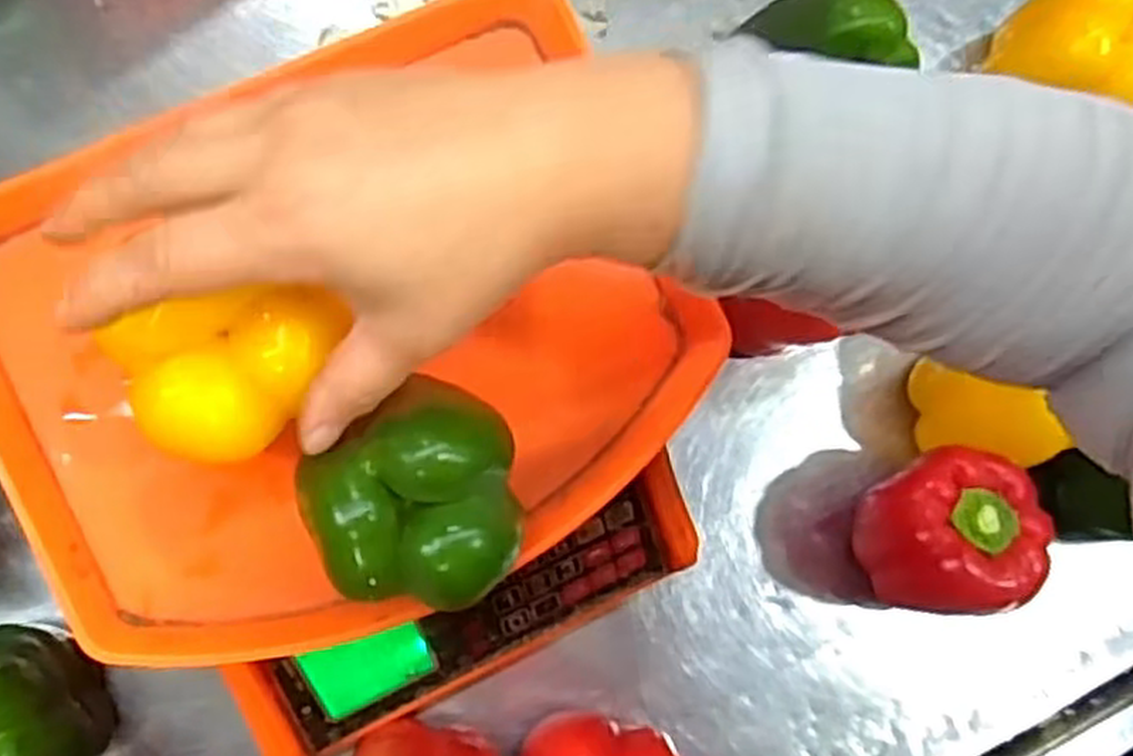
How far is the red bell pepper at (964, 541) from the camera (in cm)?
48.4
